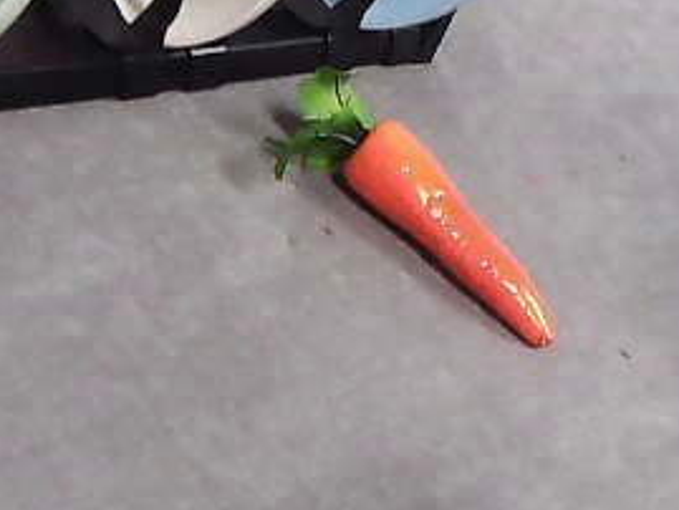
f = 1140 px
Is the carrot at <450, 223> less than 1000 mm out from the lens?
yes
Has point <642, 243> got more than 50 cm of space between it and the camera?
yes
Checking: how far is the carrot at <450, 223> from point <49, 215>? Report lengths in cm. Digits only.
19.0
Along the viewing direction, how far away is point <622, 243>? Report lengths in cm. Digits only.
66.6
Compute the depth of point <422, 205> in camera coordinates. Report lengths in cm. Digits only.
56.7
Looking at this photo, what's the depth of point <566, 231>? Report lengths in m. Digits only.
0.655
